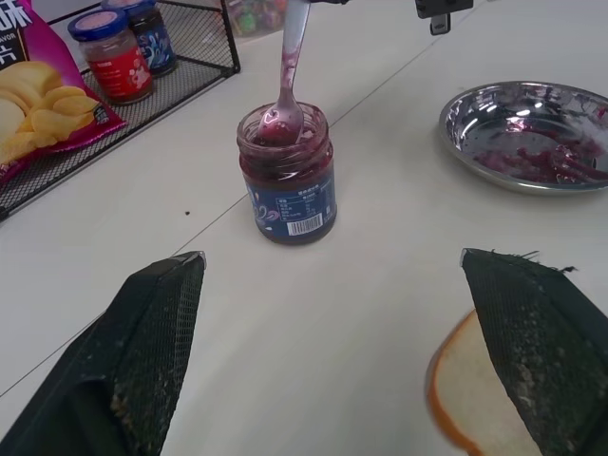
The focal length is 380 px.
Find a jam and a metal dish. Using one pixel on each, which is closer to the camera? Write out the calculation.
Jam: at (288, 178), depth ~ 21.3 cm
Metal dish: at (497, 127), depth ~ 31.2 cm
Comparison: 21.3 < 31.2
Closer: jam
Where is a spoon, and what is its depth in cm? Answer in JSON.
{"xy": [281, 123], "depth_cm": 21.5}
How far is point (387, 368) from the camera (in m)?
0.194
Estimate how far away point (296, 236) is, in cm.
24.7
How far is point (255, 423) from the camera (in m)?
0.183
